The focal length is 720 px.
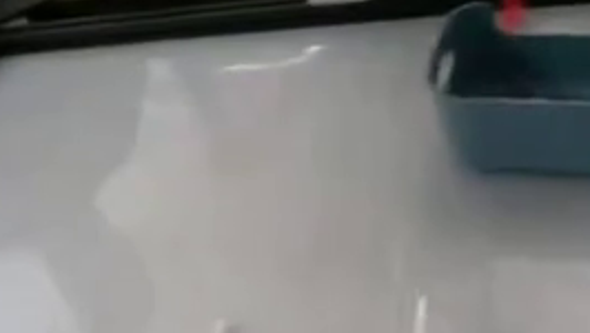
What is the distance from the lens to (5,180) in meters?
0.529

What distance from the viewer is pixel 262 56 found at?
574 millimetres

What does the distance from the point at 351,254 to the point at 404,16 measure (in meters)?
0.243

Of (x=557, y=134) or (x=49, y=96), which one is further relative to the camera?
(x=49, y=96)

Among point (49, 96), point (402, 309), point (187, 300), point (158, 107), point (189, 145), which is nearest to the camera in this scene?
point (402, 309)

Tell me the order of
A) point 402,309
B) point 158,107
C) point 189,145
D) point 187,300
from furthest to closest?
point 158,107
point 189,145
point 187,300
point 402,309

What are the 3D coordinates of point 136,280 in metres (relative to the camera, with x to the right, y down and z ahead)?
(-0.088, 0.066, 0.425)

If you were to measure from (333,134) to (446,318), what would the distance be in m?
0.172

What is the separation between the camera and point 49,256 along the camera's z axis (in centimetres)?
46.0

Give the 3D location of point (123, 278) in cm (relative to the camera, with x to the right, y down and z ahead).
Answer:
(-9.6, 6.5, 43.0)

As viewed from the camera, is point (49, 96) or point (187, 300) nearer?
point (187, 300)

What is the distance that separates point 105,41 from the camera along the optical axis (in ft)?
2.104

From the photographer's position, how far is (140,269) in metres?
0.432

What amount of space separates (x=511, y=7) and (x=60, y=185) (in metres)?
0.339

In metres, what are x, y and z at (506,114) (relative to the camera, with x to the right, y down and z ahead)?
(0.113, -0.028, 0.377)

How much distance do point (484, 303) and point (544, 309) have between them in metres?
0.031

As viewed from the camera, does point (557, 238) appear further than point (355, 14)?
No

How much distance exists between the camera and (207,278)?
0.413m

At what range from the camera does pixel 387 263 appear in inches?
15.24

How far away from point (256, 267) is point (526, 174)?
0.544 feet

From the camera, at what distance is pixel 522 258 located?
0.365 meters

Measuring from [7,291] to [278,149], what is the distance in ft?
0.589

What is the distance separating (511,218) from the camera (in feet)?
1.274
